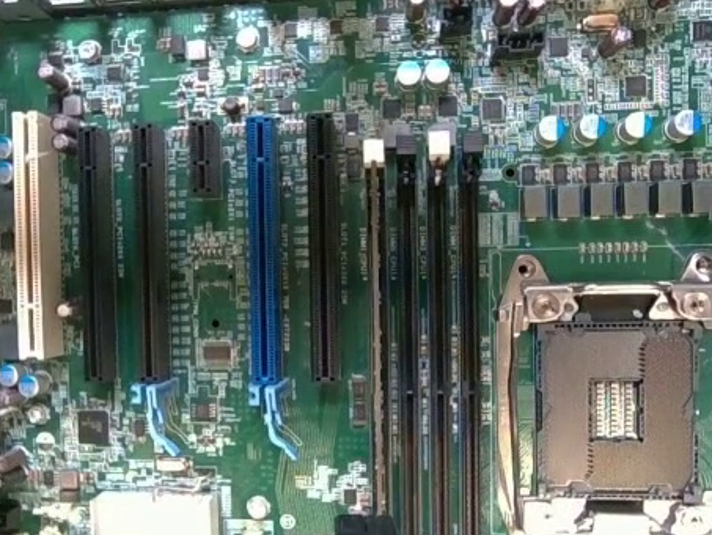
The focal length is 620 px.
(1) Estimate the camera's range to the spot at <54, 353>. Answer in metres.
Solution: 0.212
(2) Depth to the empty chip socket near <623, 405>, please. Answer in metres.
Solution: 0.209
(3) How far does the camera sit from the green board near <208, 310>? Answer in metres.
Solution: 0.218
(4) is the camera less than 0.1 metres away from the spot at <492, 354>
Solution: nope
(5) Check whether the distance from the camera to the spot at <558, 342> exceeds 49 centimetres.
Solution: nope
